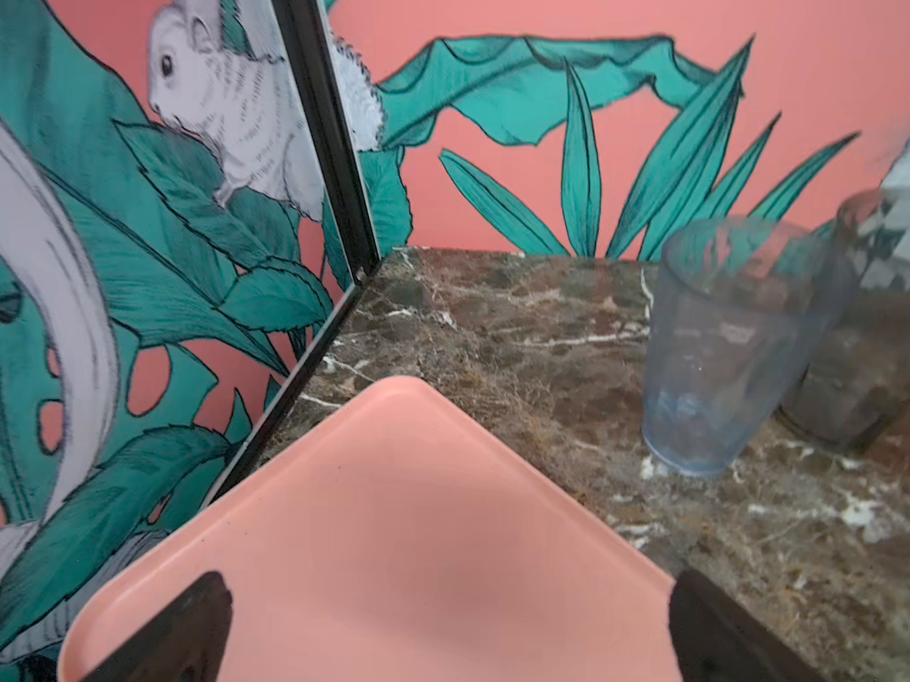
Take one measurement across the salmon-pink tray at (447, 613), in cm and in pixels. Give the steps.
Physical span: about 31.7 cm
Opposite edges: (133, 564), (652, 564)
Apparent span = 652 - 133 = 519 px
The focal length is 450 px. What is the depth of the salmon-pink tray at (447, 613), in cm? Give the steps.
Distance from the camera = focal length * physical span / apparent span = 450 * 31.7 / 519 = 27.5 cm
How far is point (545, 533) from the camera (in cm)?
28.1
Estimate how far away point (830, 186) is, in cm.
39.2
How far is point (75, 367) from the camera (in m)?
0.271
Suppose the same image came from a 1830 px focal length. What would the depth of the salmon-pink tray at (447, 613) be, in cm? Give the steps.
Distance from the camera = focal length * physical span / apparent span = 1830 * 31.7 / 519 = 111.8 cm
